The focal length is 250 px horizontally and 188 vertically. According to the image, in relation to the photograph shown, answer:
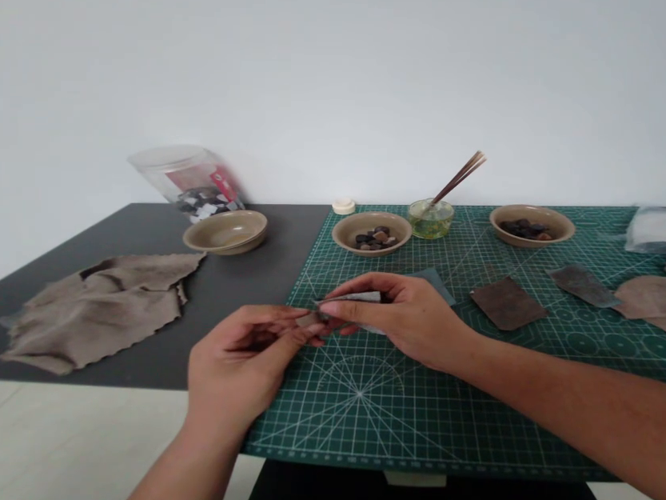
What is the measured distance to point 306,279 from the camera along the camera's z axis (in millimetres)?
357

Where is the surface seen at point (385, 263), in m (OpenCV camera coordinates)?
(0.077, 0.026, 0.352)

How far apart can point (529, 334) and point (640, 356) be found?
101 mm

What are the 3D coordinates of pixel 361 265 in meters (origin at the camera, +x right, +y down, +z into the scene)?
(0.042, 0.030, 0.360)

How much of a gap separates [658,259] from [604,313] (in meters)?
0.172

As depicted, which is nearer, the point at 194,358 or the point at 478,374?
the point at 478,374

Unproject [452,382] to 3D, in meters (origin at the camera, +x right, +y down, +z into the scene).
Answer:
(0.111, 0.165, 0.216)

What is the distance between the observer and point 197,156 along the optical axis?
432 mm

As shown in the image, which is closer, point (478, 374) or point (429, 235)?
point (478, 374)

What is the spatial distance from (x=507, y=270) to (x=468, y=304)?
94mm

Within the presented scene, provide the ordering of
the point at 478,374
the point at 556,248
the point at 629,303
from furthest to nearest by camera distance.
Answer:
the point at 556,248, the point at 629,303, the point at 478,374

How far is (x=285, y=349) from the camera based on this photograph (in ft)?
0.696

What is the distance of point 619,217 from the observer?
33.1 centimetres

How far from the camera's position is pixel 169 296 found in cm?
37.0

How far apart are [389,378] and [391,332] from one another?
0.090m

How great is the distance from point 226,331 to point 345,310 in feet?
0.287

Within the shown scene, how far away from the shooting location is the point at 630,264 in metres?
0.261

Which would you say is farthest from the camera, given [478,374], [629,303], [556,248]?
[556,248]

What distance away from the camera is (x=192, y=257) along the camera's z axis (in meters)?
0.440

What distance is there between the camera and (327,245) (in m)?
0.407

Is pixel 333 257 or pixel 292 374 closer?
pixel 292 374

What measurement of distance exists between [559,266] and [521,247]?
59 millimetres

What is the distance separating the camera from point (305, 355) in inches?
10.68
